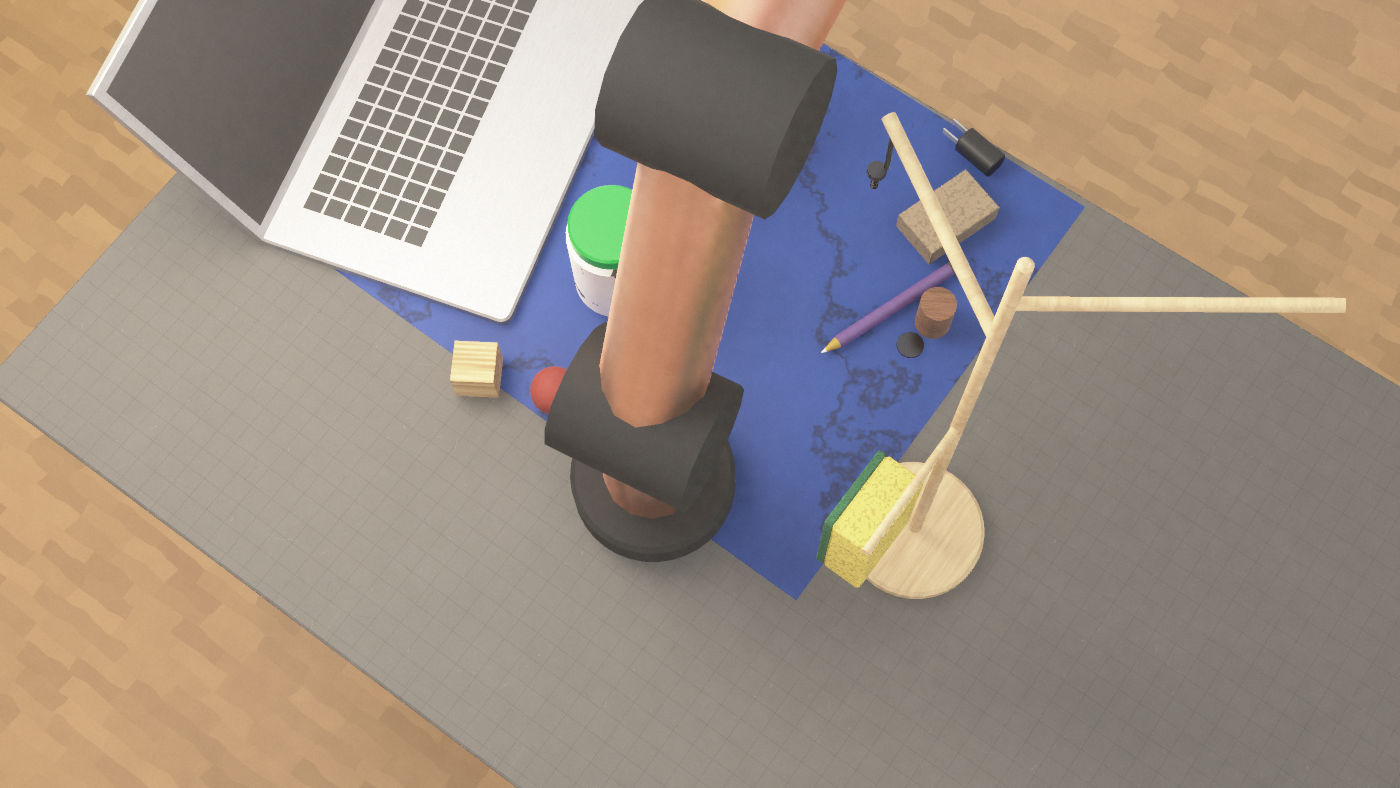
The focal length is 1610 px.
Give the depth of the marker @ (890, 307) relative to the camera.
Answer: 1.35 m.
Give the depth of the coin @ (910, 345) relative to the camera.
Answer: 1.35 m.
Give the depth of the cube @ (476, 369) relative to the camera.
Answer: 1.31 m.
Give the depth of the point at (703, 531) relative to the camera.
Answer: 1.26 m.
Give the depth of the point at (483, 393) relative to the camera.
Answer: 1.33 m.
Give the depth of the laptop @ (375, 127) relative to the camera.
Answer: 1.41 m.
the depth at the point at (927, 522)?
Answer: About 1.28 m.
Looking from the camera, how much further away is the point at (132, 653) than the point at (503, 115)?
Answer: The gap is 0.74 m.
